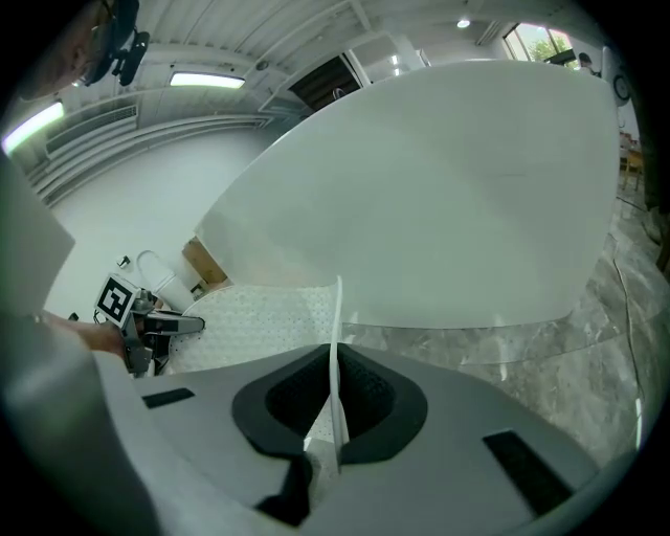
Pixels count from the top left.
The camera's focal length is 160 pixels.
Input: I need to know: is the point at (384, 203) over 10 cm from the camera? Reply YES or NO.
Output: YES
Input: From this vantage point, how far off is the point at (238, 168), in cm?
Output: 281.6 cm
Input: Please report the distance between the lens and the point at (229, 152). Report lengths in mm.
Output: 2616 mm
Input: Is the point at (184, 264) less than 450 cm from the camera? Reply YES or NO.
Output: YES
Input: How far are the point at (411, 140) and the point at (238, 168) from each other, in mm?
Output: 3939 mm
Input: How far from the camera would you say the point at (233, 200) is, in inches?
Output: 15.5 in
